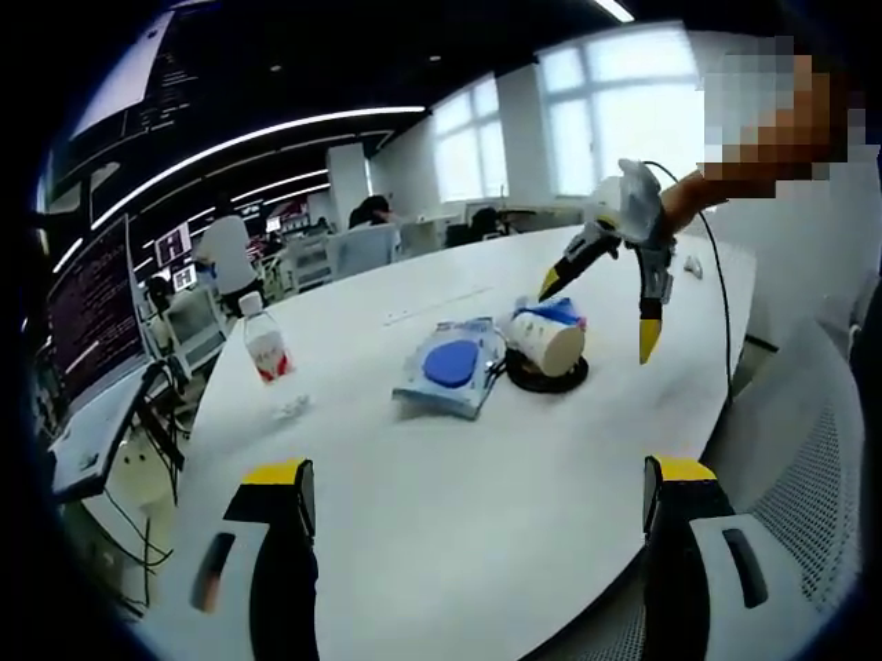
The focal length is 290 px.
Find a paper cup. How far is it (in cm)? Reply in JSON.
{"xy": [553, 344], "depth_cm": 32.5}
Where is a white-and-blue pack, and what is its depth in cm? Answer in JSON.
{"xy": [451, 372], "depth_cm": 39.4}
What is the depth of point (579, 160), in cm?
226.0
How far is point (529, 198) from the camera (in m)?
2.98
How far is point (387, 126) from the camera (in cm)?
441.7
